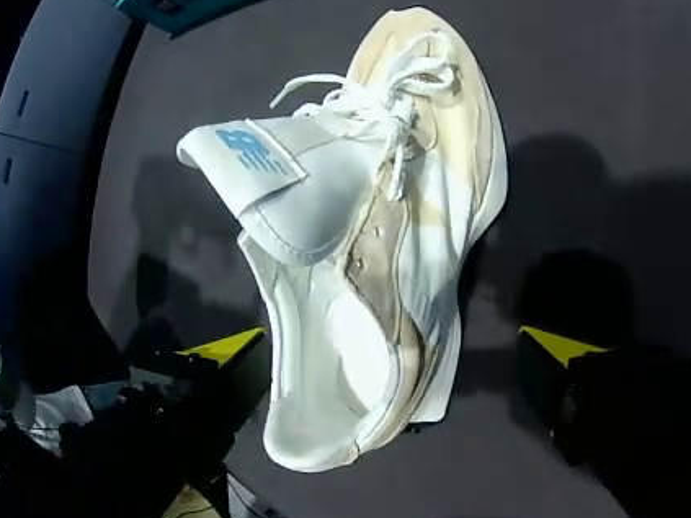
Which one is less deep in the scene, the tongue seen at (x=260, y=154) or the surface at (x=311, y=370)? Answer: The tongue seen at (x=260, y=154) is the nearer one.
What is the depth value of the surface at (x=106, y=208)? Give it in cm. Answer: I'd say 63cm.
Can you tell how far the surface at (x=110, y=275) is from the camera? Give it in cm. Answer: I'd say 60cm.
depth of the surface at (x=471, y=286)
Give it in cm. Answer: 22cm.
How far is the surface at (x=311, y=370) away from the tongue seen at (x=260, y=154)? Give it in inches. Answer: Best guess: 5in.
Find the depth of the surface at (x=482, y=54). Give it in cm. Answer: Close to 21cm.
